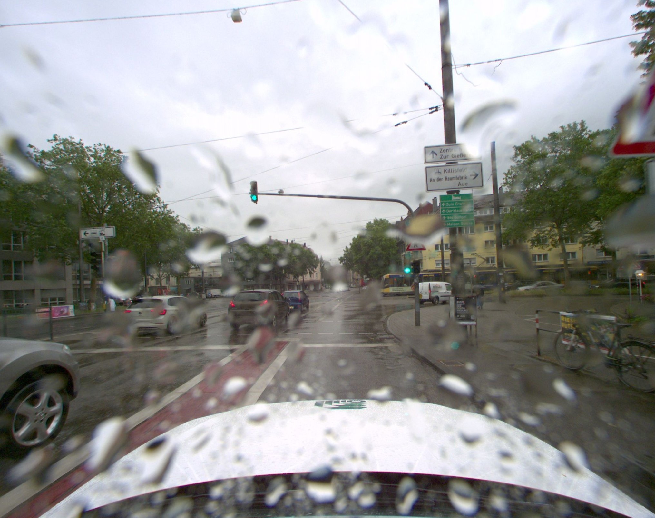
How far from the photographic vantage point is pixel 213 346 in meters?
8.46

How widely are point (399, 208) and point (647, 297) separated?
39.1 ft

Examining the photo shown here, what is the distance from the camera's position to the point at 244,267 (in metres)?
75.5

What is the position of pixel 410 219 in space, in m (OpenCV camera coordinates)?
(2.71, -1.24, 10.18)

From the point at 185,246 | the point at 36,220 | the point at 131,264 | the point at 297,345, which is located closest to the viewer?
the point at 297,345

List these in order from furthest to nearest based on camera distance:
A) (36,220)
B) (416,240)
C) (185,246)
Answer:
1. (185,246)
2. (36,220)
3. (416,240)

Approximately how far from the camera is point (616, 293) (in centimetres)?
2770

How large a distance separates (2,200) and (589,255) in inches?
2923

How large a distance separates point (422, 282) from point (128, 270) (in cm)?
1998

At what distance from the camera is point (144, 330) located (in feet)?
36.0

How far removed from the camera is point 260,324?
11574mm

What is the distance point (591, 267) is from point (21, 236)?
69.7 meters

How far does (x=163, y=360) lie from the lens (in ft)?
36.0

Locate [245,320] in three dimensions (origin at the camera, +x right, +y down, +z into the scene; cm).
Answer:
(-305, 228, 1170)

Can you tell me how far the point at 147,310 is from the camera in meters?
11.2

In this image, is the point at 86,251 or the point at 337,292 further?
the point at 337,292

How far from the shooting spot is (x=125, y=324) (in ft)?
36.0

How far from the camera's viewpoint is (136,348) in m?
10.8

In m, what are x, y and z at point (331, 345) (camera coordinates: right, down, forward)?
(0.13, 2.32, 8.33)

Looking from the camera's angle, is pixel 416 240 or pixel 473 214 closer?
pixel 473 214

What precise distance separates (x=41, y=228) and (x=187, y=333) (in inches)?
1281

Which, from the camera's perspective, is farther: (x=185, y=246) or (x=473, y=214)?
(x=185, y=246)

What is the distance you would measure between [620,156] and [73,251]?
4686 cm
